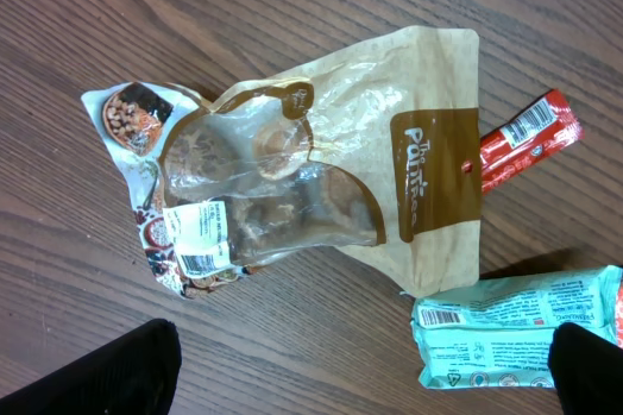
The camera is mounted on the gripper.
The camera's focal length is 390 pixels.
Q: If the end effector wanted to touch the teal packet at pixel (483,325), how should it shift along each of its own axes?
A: right by 2.8 inches, down by 4.0 inches, forward by 4.5 inches
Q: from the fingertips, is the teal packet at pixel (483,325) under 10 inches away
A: yes
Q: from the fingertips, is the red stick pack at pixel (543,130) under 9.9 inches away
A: yes
